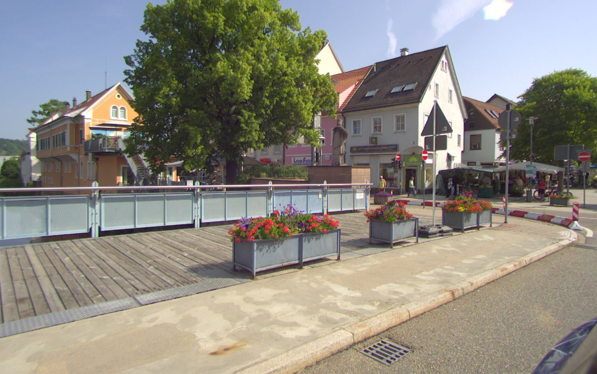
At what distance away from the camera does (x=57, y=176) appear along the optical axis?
49.9 meters

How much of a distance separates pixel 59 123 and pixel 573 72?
5356 centimetres

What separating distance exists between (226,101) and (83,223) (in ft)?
45.5

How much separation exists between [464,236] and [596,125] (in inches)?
1114

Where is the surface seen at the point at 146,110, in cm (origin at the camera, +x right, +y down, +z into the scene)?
(-893, -430, 2017)

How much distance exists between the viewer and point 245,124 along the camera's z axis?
17.9 m

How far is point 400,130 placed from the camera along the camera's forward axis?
3112 centimetres

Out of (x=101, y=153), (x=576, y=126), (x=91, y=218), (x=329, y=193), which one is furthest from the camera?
(x=101, y=153)

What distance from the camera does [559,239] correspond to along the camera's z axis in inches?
322

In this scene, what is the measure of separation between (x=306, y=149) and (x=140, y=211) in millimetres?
32047

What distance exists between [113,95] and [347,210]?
38900 millimetres

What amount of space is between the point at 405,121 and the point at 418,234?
79.5 feet

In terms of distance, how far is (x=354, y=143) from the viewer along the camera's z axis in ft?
114

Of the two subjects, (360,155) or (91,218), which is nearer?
(91,218)

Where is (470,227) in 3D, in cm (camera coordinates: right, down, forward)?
(442, 99, 951)

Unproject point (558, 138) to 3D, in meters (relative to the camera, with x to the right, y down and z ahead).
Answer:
(19.59, -3.54, 28.00)

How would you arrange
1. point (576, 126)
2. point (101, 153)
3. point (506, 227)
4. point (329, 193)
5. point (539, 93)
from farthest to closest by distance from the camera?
point (101, 153), point (576, 126), point (539, 93), point (329, 193), point (506, 227)

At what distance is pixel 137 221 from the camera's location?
7.60 metres

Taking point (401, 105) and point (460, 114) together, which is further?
point (460, 114)

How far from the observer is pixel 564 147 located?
26899 mm

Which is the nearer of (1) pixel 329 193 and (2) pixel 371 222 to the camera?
(2) pixel 371 222

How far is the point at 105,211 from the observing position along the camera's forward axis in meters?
7.14

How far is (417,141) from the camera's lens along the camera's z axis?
3069 cm
